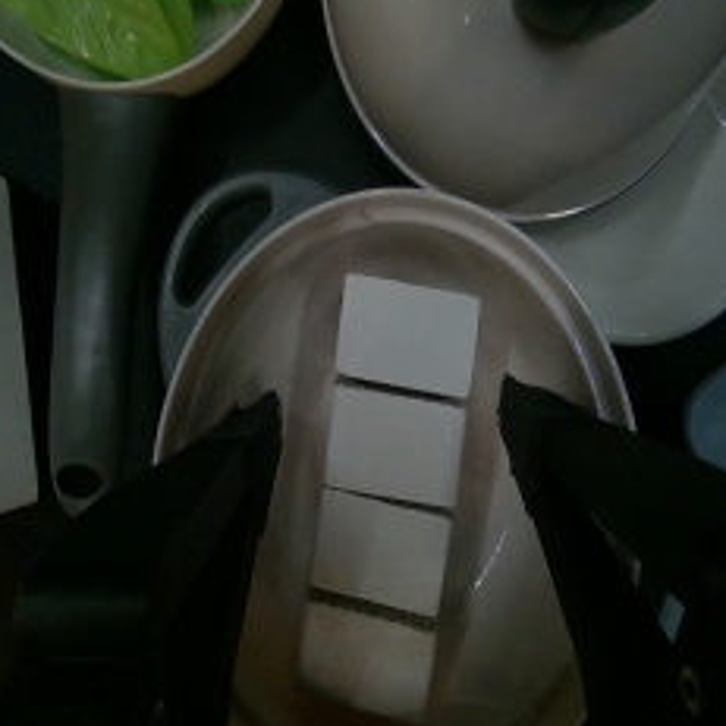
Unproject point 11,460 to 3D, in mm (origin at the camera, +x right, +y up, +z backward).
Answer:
(-106, -22, -148)

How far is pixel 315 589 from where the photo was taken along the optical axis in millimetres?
142

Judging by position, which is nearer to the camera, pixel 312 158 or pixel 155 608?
pixel 155 608

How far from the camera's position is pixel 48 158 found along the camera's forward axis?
0.569 feet

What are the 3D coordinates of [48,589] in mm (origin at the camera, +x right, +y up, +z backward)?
(-46, -25, -71)

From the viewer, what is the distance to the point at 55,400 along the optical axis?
137 mm

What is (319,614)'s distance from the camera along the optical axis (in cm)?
14.1

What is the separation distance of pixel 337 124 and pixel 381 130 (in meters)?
0.026

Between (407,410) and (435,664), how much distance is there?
56mm

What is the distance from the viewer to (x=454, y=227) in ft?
0.413

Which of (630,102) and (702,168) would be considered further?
(702,168)

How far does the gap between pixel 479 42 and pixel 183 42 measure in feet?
0.286

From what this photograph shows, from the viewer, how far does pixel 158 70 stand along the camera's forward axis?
5.69 inches

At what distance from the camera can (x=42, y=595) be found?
0.233ft

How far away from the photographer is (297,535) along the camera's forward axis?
147mm

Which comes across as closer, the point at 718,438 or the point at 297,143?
the point at 718,438

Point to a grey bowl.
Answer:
[281, 300]

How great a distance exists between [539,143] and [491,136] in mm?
13
